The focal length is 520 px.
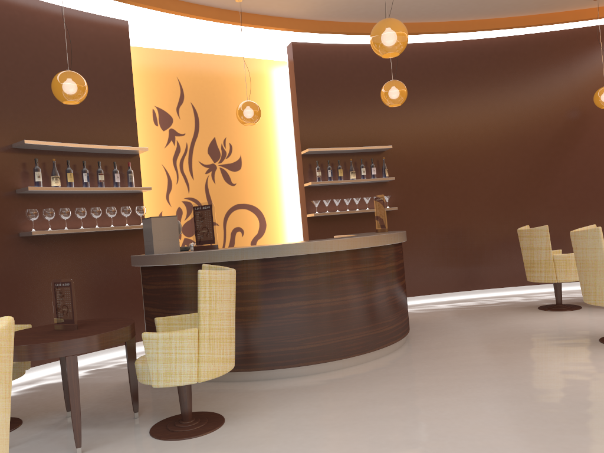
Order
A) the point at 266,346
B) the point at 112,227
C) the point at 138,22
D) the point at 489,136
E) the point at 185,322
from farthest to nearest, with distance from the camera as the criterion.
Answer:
the point at 489,136, the point at 138,22, the point at 112,227, the point at 266,346, the point at 185,322

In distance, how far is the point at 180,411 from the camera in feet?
12.1

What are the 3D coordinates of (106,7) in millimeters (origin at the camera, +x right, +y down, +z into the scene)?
(-2196, -2454, 5874)

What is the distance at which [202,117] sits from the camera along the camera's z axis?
23.9ft

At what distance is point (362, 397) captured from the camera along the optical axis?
364 cm

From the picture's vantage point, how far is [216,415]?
3507 millimetres

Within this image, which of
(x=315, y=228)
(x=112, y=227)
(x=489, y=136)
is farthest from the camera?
(x=489, y=136)

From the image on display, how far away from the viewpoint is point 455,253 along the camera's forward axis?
7691 millimetres

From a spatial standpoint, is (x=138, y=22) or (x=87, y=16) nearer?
(x=87, y=16)

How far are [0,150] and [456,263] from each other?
19.5ft

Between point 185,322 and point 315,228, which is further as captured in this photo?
point 315,228

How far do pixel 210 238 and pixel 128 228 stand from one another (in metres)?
1.57

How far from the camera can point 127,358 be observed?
360 cm

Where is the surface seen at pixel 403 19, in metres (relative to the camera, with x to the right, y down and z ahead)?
(1.41, -2.88, 7.28)

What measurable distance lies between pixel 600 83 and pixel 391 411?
6558mm

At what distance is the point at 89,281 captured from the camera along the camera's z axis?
5.58 meters

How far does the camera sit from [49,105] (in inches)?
213

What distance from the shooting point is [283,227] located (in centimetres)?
785

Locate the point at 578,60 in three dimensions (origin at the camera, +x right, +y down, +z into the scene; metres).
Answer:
(4.04, -2.42, 7.64)

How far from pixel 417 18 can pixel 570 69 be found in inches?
95.5

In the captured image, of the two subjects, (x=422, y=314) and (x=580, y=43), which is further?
(x=580, y=43)

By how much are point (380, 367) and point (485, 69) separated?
5266 millimetres

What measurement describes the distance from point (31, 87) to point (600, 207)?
24.7ft
